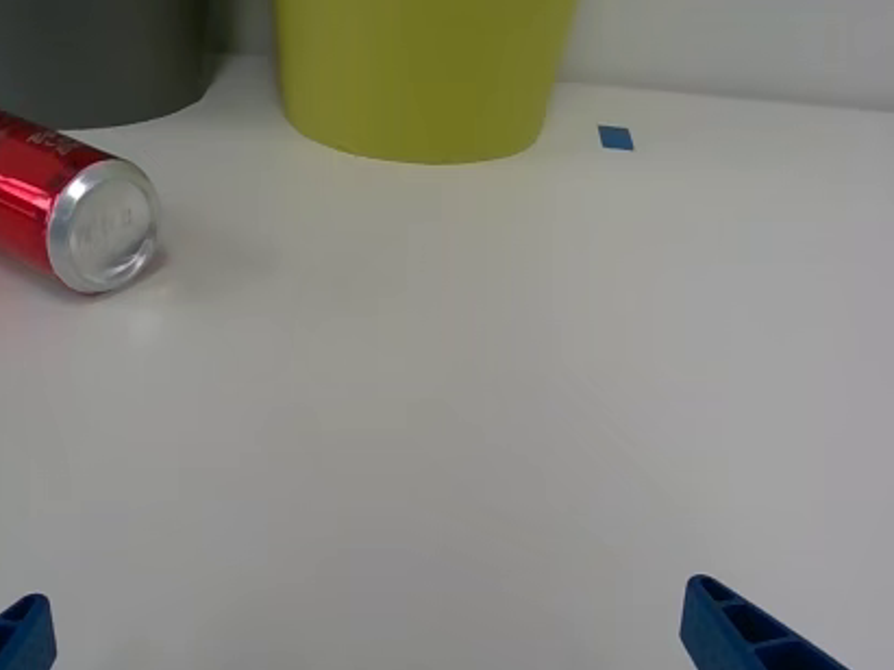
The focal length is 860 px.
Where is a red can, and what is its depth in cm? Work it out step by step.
Location: (83, 218)
Opposite edges: (2, 249), (61, 135)
Size in pixels = sqrt((61 - 2)^2 + (249 - 135)^2) = 128 px
Physical size ≈ 4.9 cm
Distance from the camera = focal length * physical size / size in pixels = 860 * 4.9 / 128 = 32.9 cm
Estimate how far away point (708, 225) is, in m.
0.419
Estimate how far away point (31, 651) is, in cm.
14.1
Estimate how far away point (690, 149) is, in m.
0.503
